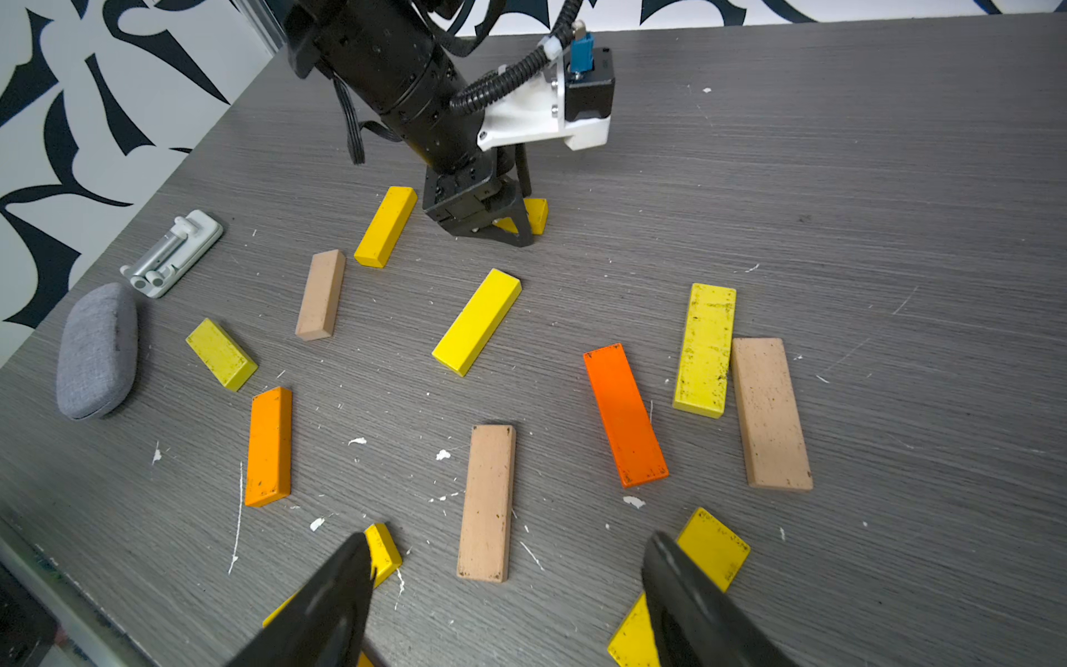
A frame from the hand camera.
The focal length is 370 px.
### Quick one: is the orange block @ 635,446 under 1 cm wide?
no

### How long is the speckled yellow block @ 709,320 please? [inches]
3.5 in

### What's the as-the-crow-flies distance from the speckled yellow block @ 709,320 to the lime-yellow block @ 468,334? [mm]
179 mm

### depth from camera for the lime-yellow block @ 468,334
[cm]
30.2 cm

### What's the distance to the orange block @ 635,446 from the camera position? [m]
0.237 m

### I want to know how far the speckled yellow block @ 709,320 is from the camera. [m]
0.260 m

